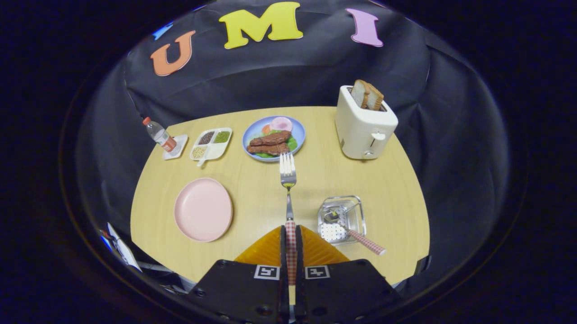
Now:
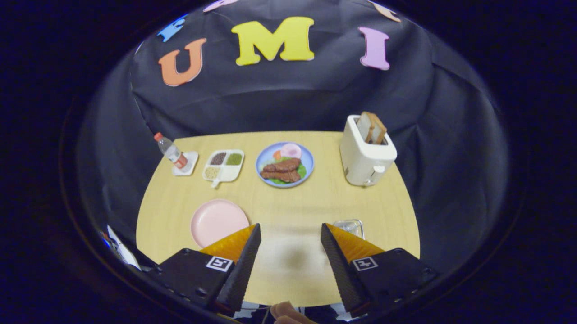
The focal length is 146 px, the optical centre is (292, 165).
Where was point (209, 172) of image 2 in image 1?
[197, 151]
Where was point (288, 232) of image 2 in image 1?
[275, 212]
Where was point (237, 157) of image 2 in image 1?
[225, 135]
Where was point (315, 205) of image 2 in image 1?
[306, 181]
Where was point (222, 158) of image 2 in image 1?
[209, 137]
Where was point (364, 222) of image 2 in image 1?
[363, 199]
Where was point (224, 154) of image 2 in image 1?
[212, 133]
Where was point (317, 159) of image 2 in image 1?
[309, 131]
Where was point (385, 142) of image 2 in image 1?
[383, 109]
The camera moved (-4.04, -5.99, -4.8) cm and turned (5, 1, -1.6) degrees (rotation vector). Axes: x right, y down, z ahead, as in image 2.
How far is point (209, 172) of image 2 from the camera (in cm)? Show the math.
Match in image 1: (197, 151)
Lens distortion: too large to triangulate
Depth by eye ≈ 50.7 cm
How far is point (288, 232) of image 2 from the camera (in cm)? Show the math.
Match in image 1: (275, 212)
Lens distortion: too large to triangulate
Depth by eye ≈ 37.7 cm
